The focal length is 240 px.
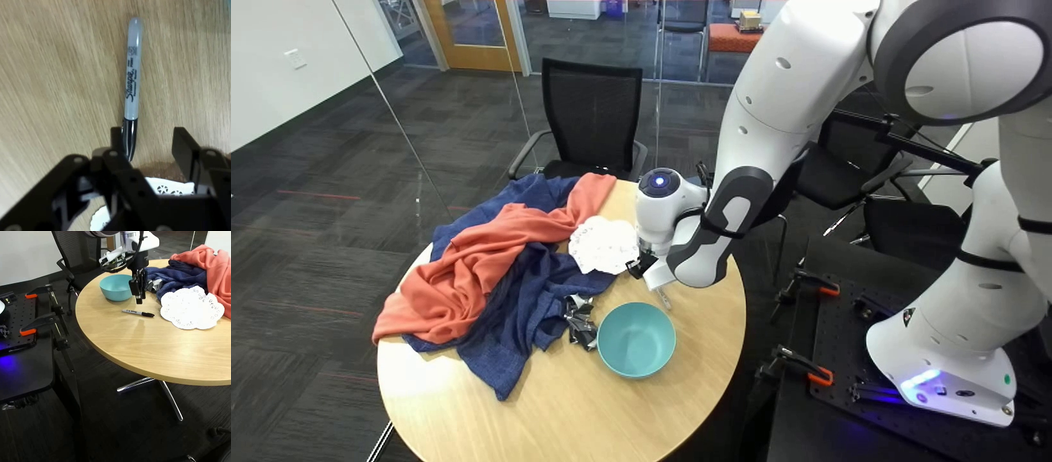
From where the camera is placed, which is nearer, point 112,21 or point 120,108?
point 112,21

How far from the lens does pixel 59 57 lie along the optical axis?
0.630 feet

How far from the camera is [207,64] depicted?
19.2 centimetres

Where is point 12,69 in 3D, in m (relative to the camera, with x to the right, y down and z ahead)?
(-0.088, -0.040, 0.198)

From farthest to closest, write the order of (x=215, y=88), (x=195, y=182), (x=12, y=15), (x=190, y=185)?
1. (x=190, y=185)
2. (x=215, y=88)
3. (x=12, y=15)
4. (x=195, y=182)

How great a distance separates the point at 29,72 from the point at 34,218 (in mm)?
146

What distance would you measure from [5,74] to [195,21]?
16.0 cm

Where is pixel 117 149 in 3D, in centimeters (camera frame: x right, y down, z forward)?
(0.1, 1.9, 13.1)

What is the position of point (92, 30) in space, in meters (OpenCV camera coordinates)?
(-0.018, -0.066, 0.181)

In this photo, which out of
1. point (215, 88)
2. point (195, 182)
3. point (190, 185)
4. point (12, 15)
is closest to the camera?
point (195, 182)

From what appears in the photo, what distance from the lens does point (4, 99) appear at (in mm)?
213

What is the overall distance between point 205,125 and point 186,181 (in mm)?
68

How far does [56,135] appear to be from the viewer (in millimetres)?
230

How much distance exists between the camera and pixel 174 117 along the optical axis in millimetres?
216

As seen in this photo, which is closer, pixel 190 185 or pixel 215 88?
pixel 215 88

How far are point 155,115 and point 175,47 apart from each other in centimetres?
6.2

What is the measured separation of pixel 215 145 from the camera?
23.0 cm

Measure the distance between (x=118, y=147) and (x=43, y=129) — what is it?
0.118m

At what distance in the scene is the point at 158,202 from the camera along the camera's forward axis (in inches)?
3.26

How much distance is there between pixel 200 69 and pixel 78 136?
0.124 meters

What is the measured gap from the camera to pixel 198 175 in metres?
0.129

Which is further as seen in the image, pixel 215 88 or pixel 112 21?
pixel 215 88

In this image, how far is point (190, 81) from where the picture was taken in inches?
7.85
